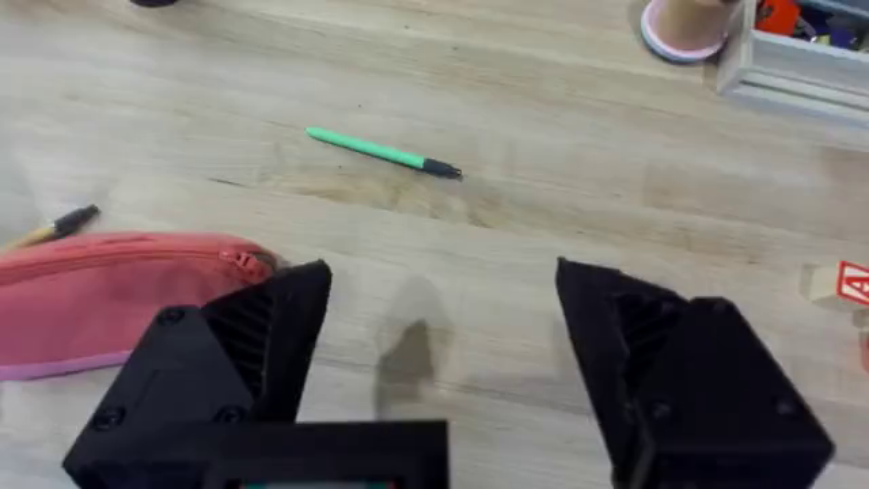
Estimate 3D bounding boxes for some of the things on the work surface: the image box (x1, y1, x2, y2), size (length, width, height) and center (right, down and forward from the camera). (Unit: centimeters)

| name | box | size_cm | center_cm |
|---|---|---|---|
| green pen | [306, 128, 463, 179] | [14.2, 1.2, 1.5] | [-4.6, -7.9, 43.8] |

